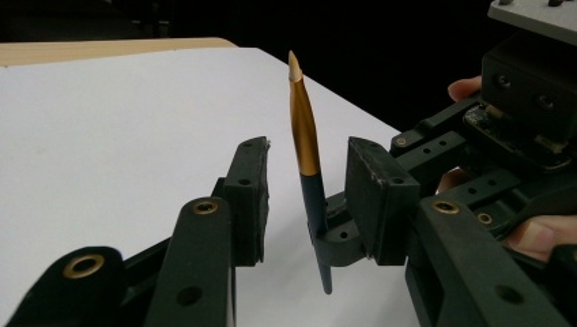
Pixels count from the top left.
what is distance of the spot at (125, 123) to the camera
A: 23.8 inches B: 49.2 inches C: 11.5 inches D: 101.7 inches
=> C
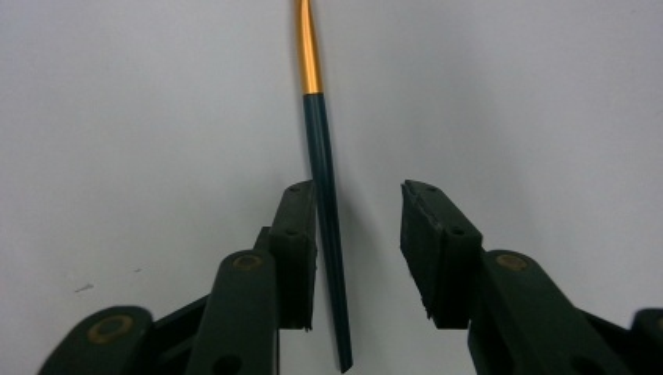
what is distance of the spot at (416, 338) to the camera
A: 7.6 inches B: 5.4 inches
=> B
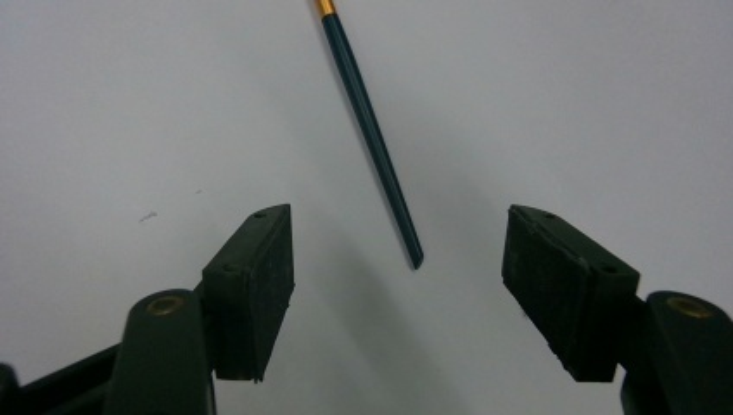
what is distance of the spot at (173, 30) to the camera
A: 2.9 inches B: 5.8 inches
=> B
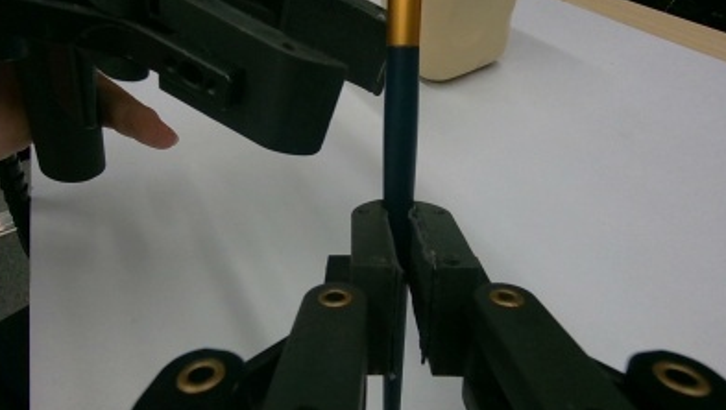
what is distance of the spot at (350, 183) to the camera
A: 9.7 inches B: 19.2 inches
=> A
